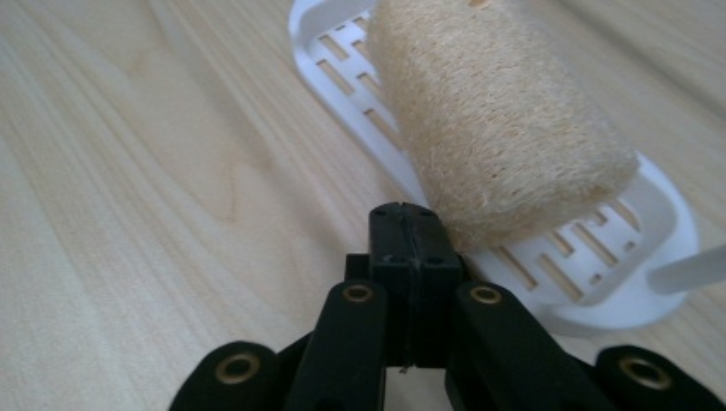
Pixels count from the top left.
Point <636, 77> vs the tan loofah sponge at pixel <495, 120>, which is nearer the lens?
the tan loofah sponge at pixel <495, 120>

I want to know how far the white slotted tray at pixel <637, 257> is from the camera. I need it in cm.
roughly 11.4 cm

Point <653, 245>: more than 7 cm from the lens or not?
yep

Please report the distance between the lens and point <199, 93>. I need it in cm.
roughly 14.8 cm

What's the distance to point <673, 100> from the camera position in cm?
roughly 15.1 cm

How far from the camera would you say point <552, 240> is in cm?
roughly 12.4 cm

